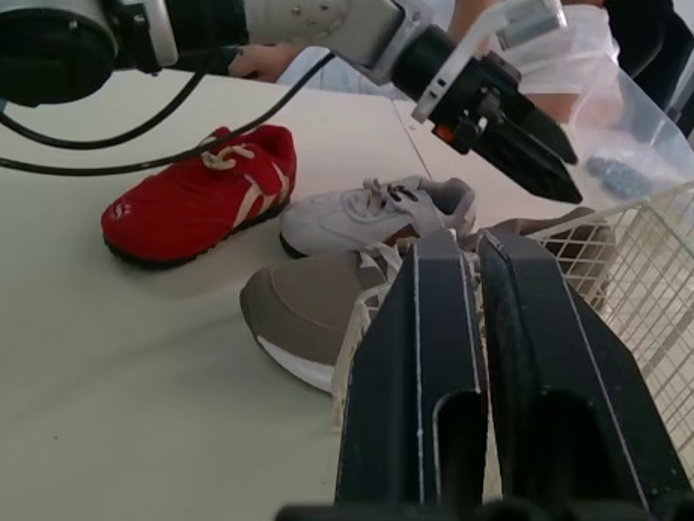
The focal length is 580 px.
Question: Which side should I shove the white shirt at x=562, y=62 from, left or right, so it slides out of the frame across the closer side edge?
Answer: left

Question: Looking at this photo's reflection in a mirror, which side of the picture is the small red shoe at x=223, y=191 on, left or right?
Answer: right

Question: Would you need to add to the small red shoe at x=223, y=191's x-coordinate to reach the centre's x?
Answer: yes

